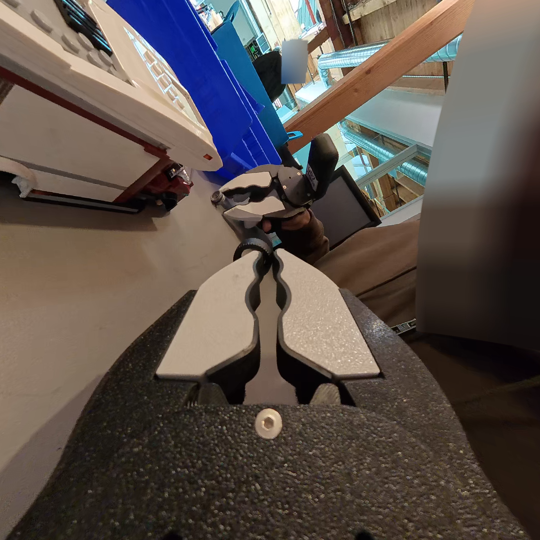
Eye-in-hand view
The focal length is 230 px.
depth at the spot at pixel (37,414): 0.082 m
the spot at pixel (29,330) distance from lens: 0.091 m
the spot at pixel (202,333) depth estimate: 0.075 m
the spot at pixel (137,53) depth from viewpoint: 0.114 m
foreground pick, the spot at pixel (404,92) vs the spot at pixel (38,45): the spot at pixel (38,45)
